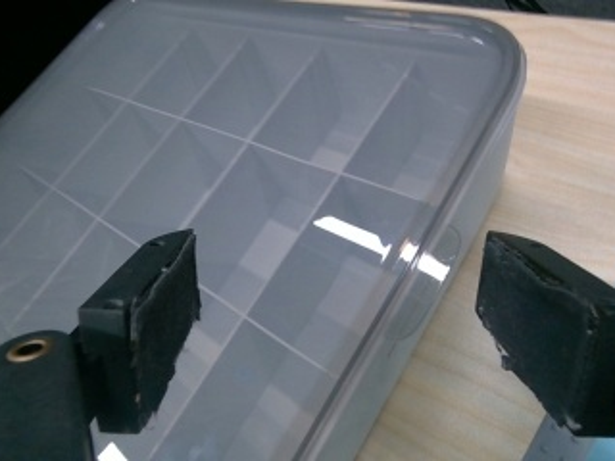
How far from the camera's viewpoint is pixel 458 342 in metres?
0.199

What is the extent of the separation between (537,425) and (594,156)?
0.459 ft

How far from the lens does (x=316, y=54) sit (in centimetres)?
22.9

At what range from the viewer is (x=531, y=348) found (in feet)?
0.265

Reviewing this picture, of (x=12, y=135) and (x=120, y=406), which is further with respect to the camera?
(x=12, y=135)

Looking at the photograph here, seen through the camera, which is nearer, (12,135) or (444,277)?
(444,277)

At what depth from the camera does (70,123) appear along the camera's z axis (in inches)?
11.19

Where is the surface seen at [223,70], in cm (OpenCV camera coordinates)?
(-5.2, -10.0, 25.7)

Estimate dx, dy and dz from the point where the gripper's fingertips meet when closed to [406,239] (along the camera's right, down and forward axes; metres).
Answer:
(0.029, -0.003, 0.039)

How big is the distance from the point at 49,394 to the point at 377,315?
0.341 ft

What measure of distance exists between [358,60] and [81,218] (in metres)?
0.179

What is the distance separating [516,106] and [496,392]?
122mm

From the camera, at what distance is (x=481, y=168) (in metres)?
0.158

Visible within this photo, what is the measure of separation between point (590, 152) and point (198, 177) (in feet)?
0.685

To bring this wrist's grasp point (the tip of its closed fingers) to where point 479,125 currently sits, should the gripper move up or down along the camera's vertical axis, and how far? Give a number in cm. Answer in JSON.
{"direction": "up", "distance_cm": 4.6}

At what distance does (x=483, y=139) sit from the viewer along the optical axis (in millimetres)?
156

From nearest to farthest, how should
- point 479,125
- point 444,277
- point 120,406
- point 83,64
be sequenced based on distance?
point 120,406, point 479,125, point 444,277, point 83,64

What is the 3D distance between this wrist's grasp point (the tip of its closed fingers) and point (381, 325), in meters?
0.038

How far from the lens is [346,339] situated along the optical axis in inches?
5.58

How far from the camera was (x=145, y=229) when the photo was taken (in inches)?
8.63

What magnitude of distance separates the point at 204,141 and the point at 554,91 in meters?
0.206

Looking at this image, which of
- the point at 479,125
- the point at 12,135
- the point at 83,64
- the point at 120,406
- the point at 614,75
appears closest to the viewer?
the point at 120,406

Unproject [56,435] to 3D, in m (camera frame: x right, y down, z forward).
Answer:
(-0.029, 0.024, 0.048)

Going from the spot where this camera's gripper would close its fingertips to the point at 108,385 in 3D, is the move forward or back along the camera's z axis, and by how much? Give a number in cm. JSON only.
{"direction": "back", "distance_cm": 4.5}

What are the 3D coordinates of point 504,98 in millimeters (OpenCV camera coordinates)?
(75, -50, 160)

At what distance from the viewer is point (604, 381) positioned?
6.8cm
